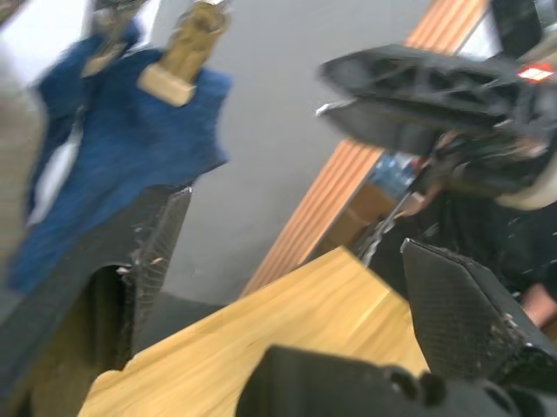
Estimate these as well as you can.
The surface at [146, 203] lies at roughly 0.08 m from the camera.
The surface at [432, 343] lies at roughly 0.09 m from the camera.
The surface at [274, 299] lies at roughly 0.38 m from the camera.
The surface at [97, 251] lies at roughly 0.06 m from the camera.
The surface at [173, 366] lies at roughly 0.28 m from the camera.
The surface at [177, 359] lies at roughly 0.29 m from the camera.
